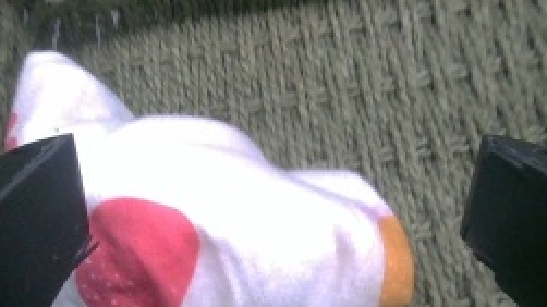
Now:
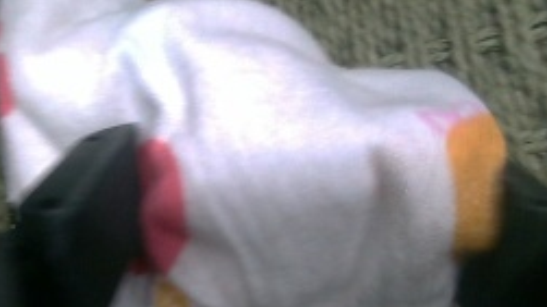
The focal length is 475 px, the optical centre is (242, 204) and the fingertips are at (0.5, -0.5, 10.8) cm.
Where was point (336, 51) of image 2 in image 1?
[277, 157]
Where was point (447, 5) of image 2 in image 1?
[358, 128]
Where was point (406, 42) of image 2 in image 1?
[328, 153]
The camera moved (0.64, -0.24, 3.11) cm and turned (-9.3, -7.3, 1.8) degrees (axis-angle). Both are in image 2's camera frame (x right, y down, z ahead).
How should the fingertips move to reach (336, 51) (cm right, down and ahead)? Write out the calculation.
In image 1: (277, 157)
Lens distortion: small, but the shift is too small to rely on once the turn is undone
Depth by eye ≈ 12.9 cm
Right of the camera = (x − centre x) × depth / focal length = (336 − 242) × 12.9 / 475 = 2.6 cm
Down from the camera = (y − centre y) × depth / focal length = (51 − 204) × 12.9 / 475 = -4.2 cm
From the fingertips = (right, down, depth) − fingertips = (2.6, -4.2, 12.9) − (0.5, -0.5, 10.8) = (2.1, -3.7, 2.1) cm
Is that point where the fingertips would close? no
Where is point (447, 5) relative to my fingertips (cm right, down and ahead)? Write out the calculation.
In image 1: (358, 128)
Lens distortion: small
Corrected for the turn = (358, 128) rotated by (9.3, 7.3, -1.8) degrees = (427, 36)
Parallax in y = 36 − 5 = 31 px
Pixels from centre = 36 − 204 = -168 px
Depth = (focal length × move down − pixels from centre × move ahead) / parallax = (475 × (-0.24) − (-168) × 3.11) / 31 = (-114 − (-522.48)) / 31 = 408.48 / 31 = 13.2 cm
Right of the camera = (x − centre x) × depth / focal length = (447 − 242) × 13.2 / 475 = 5.7 cm
Down from the camera = (y − centre y) × depth / focal length = (5 − 204) × 13.2 / 475 = -5.5 cm
From the fingertips = (right, down, depth) − fingertips = (5.7, -5.5, 13.2) − (0.5, -0.5, 10.8) = (5.2, -5.0, 2.4) cm
Is that point where the fingertips would close? no
